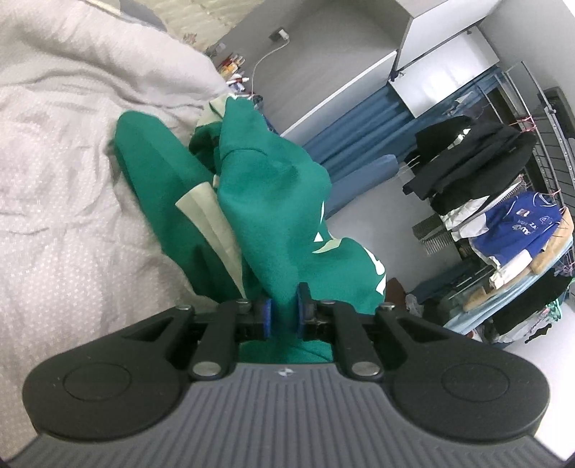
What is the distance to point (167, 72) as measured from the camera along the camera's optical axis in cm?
41.7

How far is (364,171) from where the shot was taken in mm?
1473

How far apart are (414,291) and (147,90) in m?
2.664

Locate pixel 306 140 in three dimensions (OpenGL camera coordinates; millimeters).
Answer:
(144, 681, -2060)

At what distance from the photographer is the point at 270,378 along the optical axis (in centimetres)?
5.8

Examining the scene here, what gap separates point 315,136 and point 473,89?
4.723 ft

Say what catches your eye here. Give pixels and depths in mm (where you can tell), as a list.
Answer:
- green sweatshirt [272,201]
- pale grey bedspread [64,201]: 199 mm
- clothes rack [503,201]: 1412 mm

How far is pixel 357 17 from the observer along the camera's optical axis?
1094 millimetres

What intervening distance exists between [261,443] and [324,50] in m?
1.544

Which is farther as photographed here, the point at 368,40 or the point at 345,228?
the point at 345,228

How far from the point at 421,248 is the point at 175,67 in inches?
96.98

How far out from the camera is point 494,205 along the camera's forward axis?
1449 mm

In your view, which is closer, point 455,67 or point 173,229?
point 173,229

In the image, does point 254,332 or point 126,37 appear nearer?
point 254,332

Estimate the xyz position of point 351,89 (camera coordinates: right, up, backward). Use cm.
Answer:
(36.0, 78.5, -137.9)

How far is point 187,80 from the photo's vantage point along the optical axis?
0.481 metres

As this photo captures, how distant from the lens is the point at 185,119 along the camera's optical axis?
0.505 m

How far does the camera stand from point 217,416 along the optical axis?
0.146ft
